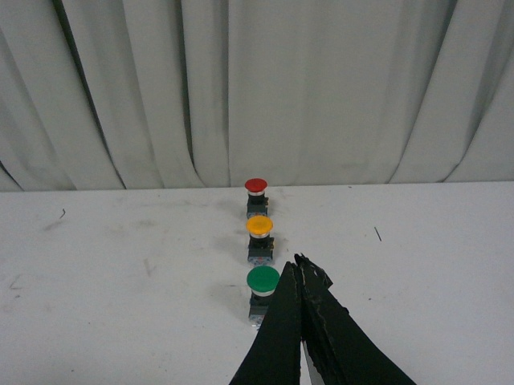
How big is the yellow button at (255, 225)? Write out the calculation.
Real size ~ 3.6 cm
Opposite edges: (246, 225), (272, 225)
Size in pixels = 272 - 246 = 26 px
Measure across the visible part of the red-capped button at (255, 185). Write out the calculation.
Real size ~ 3.6 cm
Opposite edges: (245, 185), (267, 185)
Size in pixels = 267 - 245 = 22 px
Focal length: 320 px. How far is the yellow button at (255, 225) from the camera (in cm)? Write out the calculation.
Distance = focal length * real size / size in pixels = 320 * 3.6 / 26 = 44.3 cm
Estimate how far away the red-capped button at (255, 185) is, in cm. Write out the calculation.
Distance = focal length * real size / size in pixels = 320 * 3.6 / 22 = 52.4 cm
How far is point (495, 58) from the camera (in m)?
0.511
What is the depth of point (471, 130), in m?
0.580
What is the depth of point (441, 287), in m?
0.439
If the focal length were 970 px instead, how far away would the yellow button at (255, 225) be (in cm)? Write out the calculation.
Distance = focal length * real size / size in pixels = 970 * 3.6 / 26 = 134.3 cm
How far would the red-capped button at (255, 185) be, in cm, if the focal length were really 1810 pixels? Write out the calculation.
Distance = focal length * real size / size in pixels = 1810 * 3.6 / 22 = 296.2 cm
